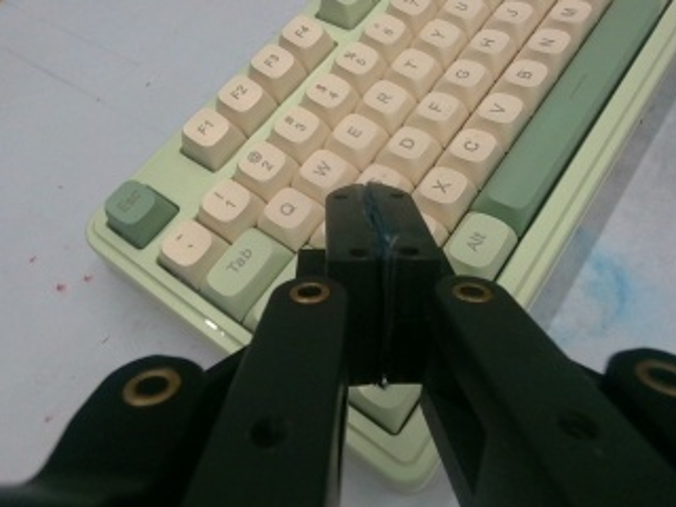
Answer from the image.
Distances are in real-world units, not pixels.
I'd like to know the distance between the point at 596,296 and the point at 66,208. 22.3cm
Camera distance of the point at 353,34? 19.1cm
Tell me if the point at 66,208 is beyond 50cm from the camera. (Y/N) N
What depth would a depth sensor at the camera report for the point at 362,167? 15.9cm
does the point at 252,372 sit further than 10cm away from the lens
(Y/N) N
